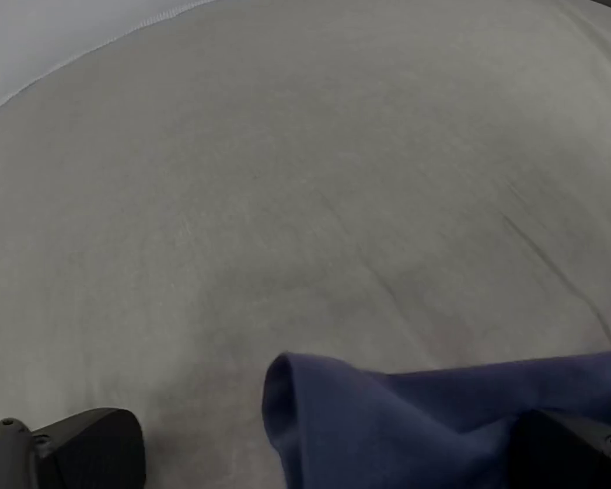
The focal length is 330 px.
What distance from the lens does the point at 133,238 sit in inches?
5.46

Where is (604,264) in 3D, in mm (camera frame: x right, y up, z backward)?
(125, -8, -101)

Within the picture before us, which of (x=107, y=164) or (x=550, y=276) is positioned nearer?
(x=550, y=276)

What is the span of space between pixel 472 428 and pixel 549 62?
31.2cm

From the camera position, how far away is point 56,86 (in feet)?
1.16

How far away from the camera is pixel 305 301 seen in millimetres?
111

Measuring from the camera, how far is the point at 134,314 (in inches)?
4.52

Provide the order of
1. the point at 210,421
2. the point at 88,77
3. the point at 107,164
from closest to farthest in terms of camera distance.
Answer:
the point at 210,421, the point at 107,164, the point at 88,77

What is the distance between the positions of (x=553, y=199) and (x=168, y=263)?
0.17 meters

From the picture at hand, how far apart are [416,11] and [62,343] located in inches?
17.18

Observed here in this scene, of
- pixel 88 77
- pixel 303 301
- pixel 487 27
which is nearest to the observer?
pixel 303 301

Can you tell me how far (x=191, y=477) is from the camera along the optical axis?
0.258 feet

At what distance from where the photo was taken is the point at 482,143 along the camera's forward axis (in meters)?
0.15

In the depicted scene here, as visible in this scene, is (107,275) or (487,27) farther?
(487,27)

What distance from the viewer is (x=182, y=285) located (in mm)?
120

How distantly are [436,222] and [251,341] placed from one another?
0.08 m

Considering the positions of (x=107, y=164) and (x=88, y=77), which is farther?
(x=88, y=77)

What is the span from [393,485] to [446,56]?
277 mm

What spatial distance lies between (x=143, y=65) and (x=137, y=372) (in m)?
0.33

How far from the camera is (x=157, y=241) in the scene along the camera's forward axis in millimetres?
136

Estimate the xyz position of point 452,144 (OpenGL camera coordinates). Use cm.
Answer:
(7.4, 5.1, -15.2)

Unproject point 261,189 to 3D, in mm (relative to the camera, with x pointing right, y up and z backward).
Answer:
(-20, 24, -146)

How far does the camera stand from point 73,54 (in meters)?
0.53
